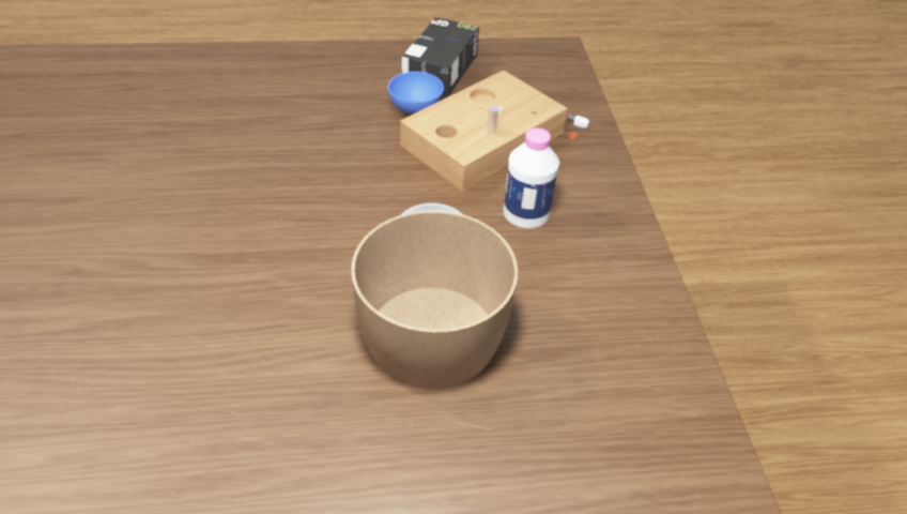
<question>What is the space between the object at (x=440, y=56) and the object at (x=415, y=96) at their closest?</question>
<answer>0.9 centimeters</answer>
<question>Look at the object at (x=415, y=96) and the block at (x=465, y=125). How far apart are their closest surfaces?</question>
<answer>1.4 centimeters</answer>
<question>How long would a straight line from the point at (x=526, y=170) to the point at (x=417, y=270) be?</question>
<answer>18.8 centimeters</answer>
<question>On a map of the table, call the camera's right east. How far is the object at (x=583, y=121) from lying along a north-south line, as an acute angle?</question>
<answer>65 degrees</answer>
